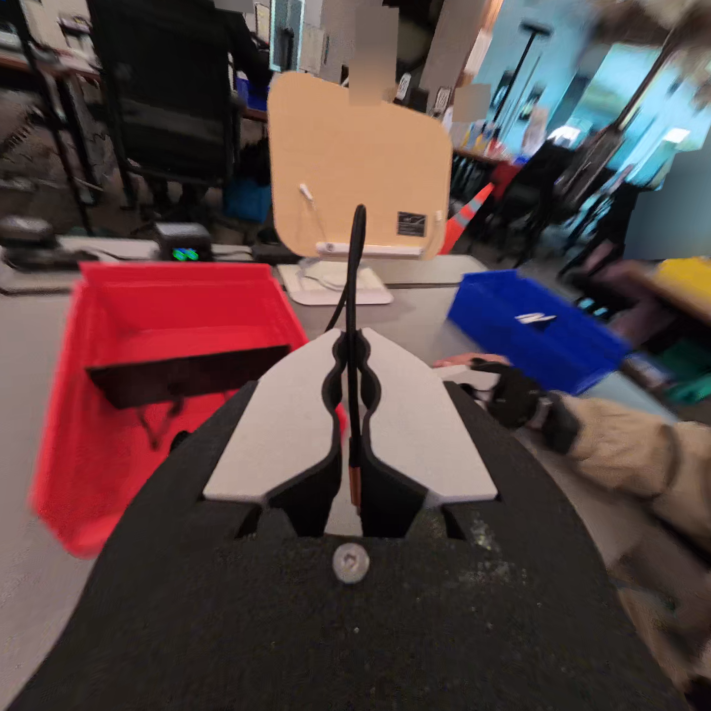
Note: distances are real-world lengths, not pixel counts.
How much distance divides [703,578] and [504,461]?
1.807 ft

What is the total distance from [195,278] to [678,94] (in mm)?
6662

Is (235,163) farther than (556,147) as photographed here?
No

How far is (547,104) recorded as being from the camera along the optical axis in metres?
4.65

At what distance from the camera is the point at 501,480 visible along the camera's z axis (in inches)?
2.59

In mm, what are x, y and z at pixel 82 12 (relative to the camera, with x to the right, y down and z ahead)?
(-2603, -3275, 2847)

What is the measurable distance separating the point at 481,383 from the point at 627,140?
6162mm

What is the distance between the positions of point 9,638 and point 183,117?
5.955 feet

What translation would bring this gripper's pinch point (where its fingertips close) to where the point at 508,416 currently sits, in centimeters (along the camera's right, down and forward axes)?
(20.3, 9.1, 25.0)

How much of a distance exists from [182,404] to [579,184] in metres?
2.14

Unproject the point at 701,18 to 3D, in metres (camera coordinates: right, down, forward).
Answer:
(4.217, -4.104, 3.635)

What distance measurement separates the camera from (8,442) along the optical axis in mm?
282

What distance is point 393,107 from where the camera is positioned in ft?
1.58

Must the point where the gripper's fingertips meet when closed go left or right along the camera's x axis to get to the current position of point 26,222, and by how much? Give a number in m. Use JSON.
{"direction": "left", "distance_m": 0.520}

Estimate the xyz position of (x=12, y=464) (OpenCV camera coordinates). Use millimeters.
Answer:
(-311, 99, 270)

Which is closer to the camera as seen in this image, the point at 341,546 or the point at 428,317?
the point at 341,546

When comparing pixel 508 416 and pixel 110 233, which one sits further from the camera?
pixel 110 233

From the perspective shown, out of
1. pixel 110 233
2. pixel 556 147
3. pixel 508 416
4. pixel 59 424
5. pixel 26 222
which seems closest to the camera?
pixel 59 424

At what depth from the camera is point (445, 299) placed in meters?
0.74

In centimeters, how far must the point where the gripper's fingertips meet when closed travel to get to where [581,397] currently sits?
64.0

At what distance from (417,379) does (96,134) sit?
9.895 feet

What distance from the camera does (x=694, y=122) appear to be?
12.996ft

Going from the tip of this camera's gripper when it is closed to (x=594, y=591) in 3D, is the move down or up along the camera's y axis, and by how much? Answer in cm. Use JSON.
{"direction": "down", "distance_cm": 4.9}

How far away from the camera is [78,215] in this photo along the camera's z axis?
1747 millimetres

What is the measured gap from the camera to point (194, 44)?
117.4 centimetres

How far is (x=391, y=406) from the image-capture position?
0.09 metres

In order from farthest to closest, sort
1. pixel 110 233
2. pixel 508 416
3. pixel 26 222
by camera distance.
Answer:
pixel 110 233, pixel 26 222, pixel 508 416
